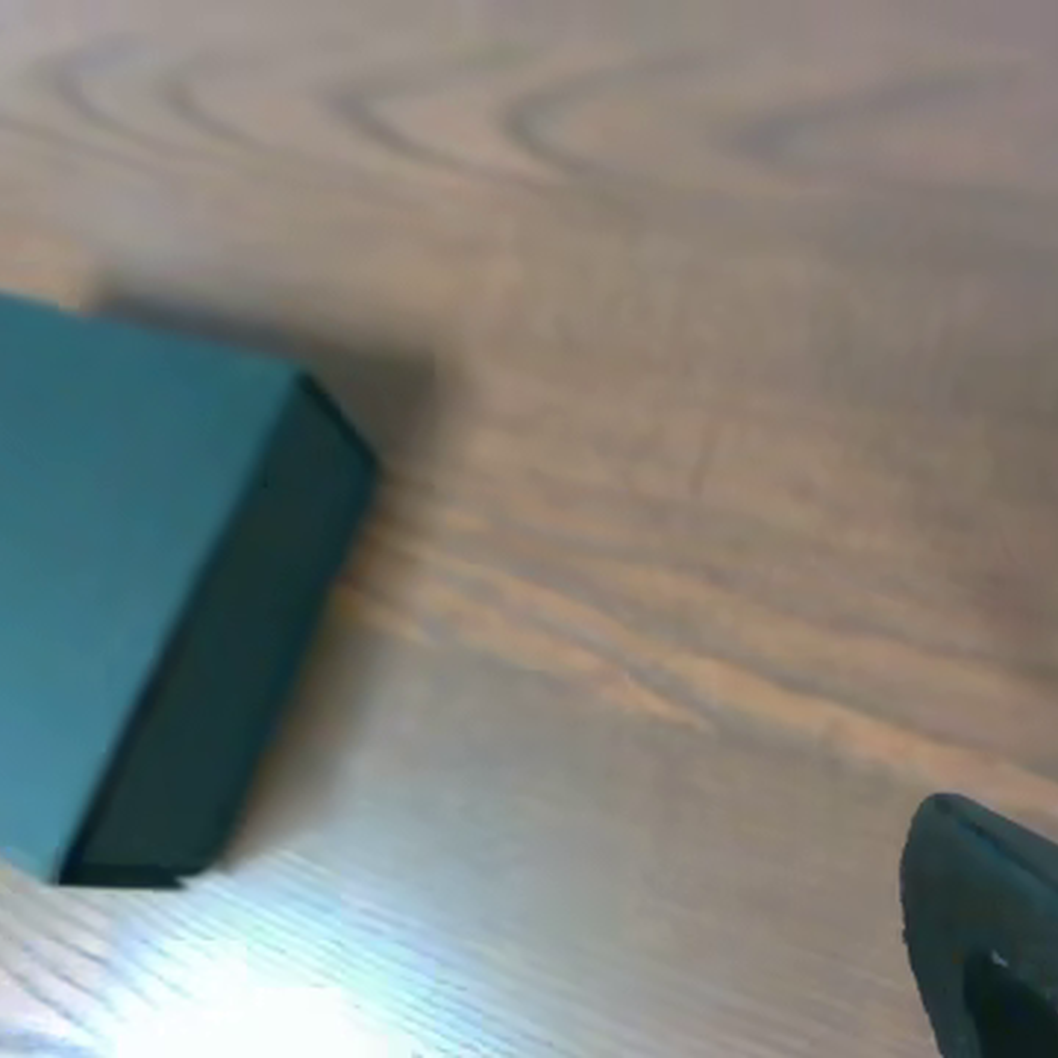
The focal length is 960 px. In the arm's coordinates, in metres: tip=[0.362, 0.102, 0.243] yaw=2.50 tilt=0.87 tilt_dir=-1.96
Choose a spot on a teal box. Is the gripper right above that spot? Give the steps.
Teal box: pixel (13, 606)
Going straight down, the gripper lands at: (644, 914)
Error right in the picture ≈ -0.193 m
Error up in the picture ≈ 0.095 m
Picture right, in the arm's axes = (cos(yaw), sin(yaw)) = (cos(2.50), sin(2.50)) = (-0.801, 0.598)
Picture up, in the arm's axes = (-sin(yaw), cos(yaw)) = (-0.598, -0.801)
Move = error right × picture right + error up × picture up = -0.193 × (-0.801, 0.598) + 0.095 × (-0.598, -0.801) = (0.098, -0.192) m
Goal = tip + move = (0.362, 0.102) + (0.098, -0.192) = (0.460, -0.090) m
Distance to move = √(0.098² + (-0.192)²) = 0.216 m
Lined up (within 0.02 m)? 0.216 ≥ 0.02, so no
